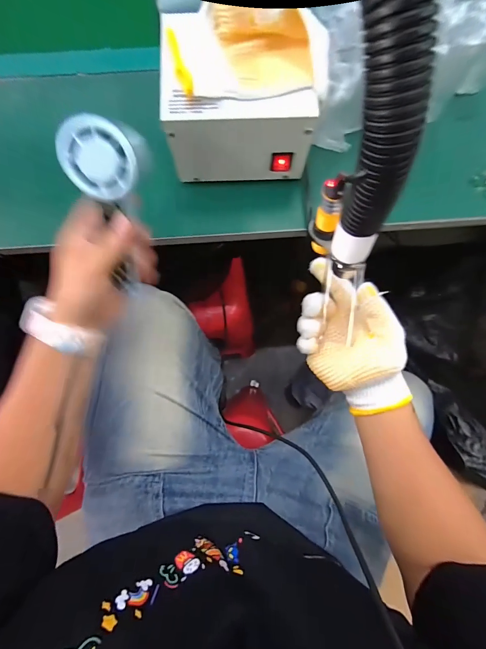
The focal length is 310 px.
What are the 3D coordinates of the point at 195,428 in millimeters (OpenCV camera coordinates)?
(-68, 148, 447)

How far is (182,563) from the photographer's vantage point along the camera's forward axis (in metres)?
0.248

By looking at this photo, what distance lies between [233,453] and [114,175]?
40.1 cm

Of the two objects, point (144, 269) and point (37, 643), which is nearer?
point (37, 643)

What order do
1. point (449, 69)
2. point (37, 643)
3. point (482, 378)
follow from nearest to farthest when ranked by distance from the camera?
point (37, 643) → point (449, 69) → point (482, 378)

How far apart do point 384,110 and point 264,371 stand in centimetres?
98.9

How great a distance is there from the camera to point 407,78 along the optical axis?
0.423ft

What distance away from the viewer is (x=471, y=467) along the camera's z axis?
0.602 metres

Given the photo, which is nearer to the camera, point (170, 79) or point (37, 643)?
point (37, 643)

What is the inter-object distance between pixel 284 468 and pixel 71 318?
363 mm

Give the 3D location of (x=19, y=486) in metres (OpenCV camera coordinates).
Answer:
(-0.236, 0.172, 0.331)

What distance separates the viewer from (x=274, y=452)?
0.509m

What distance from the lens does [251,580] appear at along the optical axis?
0.836 ft

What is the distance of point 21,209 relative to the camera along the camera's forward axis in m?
0.705

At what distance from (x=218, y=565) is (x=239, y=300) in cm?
51.3

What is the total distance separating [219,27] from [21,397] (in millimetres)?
422

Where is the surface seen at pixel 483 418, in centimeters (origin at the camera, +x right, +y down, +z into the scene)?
(47.8, 18.7, 62.1)

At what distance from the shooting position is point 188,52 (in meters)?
0.315

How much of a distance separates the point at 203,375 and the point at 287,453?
0.186 metres

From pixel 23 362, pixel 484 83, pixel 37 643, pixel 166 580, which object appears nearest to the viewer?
pixel 37 643

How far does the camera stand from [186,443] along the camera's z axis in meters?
0.435

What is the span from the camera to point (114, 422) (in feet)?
1.309

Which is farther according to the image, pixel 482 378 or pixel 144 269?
pixel 482 378
